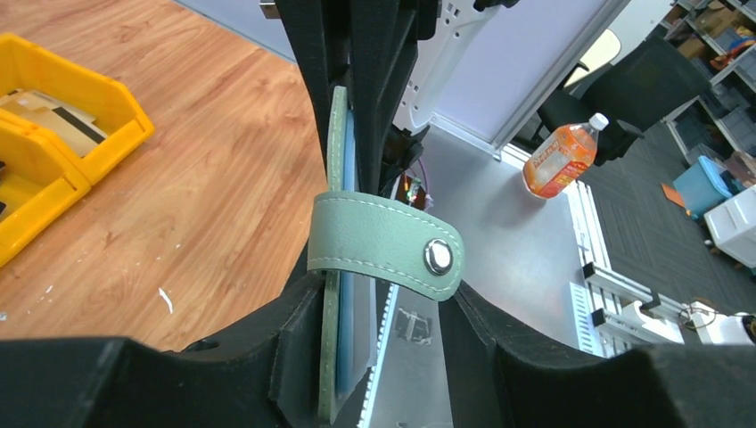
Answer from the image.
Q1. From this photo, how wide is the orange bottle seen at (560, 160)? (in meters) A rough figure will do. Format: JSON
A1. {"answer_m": 0.10}

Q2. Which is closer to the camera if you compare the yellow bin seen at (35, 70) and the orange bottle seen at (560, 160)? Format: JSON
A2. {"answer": "yellow bin"}

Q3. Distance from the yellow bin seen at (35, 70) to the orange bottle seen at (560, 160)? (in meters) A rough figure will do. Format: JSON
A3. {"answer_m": 0.86}

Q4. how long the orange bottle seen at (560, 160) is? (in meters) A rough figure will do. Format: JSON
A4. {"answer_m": 0.20}

